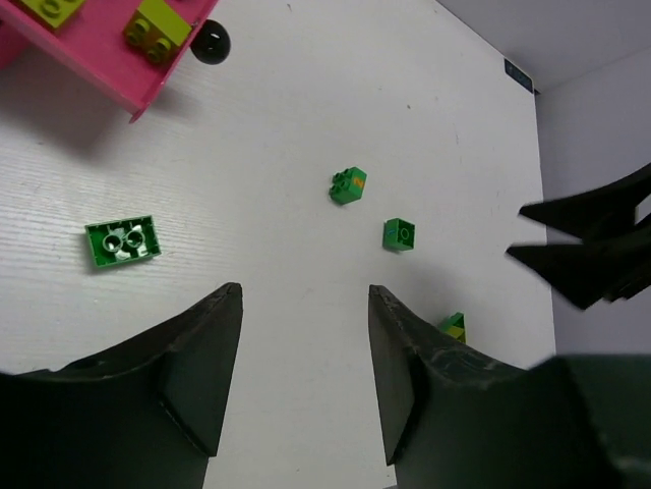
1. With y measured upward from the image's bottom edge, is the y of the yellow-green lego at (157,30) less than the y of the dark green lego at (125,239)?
No
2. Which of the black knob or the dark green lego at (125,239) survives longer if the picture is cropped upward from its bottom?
The black knob
